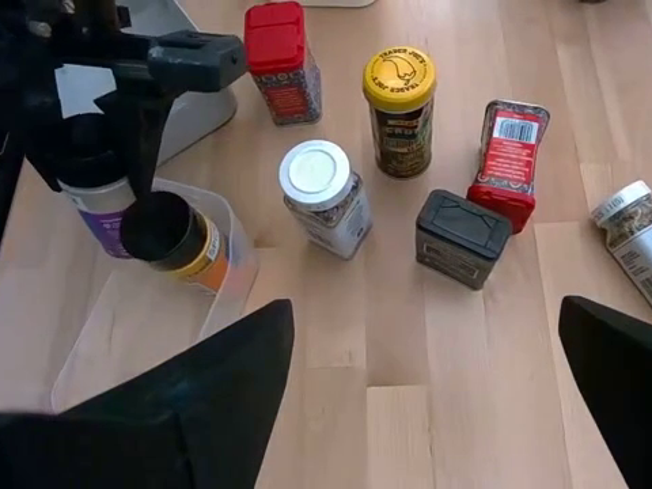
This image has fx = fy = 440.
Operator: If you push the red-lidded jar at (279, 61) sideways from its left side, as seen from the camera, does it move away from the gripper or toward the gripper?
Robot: toward the gripper
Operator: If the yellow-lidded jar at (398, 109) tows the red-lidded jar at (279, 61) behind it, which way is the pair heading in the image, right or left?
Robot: right
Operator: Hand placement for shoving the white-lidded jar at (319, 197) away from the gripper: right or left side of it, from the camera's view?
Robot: right
